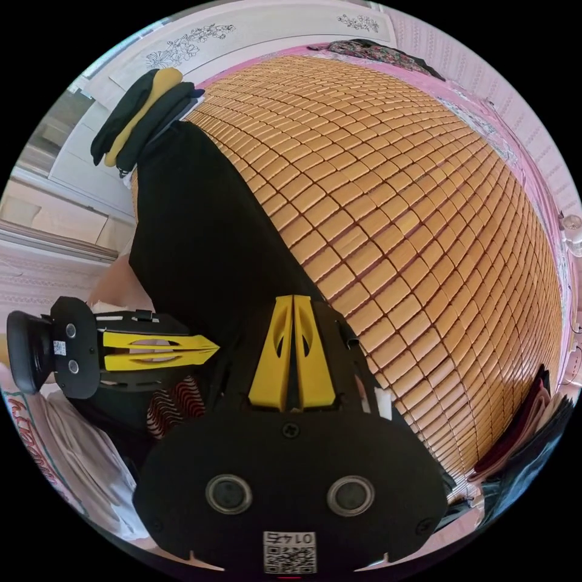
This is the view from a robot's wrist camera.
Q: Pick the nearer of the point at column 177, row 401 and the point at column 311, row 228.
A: Weighing the point at column 177, row 401 against the point at column 311, row 228 for camera distance, the nearer is the point at column 311, row 228.
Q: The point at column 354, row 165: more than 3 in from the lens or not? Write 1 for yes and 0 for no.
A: 1
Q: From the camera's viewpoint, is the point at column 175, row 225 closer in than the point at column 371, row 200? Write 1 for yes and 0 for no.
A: 0
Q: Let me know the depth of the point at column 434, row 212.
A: The depth of the point at column 434, row 212 is 7.2 in.
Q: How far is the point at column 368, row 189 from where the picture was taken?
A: In camera coordinates, the point at column 368, row 189 has a depth of 7.9 in.
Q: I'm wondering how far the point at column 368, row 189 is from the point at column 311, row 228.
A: distance from the point at column 311, row 228 to the point at column 368, row 189 is roughly 4.2 in
